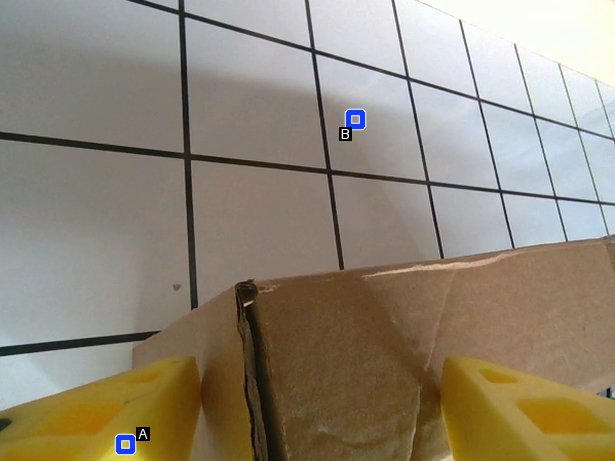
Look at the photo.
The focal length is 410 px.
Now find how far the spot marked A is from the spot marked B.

28.9 cm.

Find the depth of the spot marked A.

6.1 cm.

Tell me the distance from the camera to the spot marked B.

31.6 cm.

